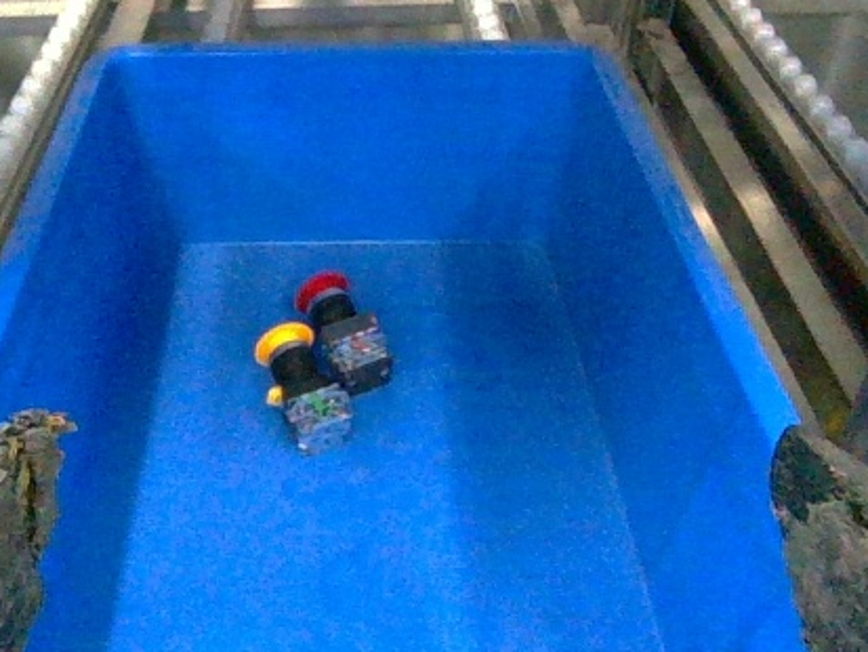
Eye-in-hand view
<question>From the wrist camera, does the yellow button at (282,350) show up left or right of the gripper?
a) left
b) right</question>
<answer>a)</answer>
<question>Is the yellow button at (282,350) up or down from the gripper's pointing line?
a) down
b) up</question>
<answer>a)</answer>
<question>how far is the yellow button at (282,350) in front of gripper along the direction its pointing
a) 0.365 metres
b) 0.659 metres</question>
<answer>a)</answer>
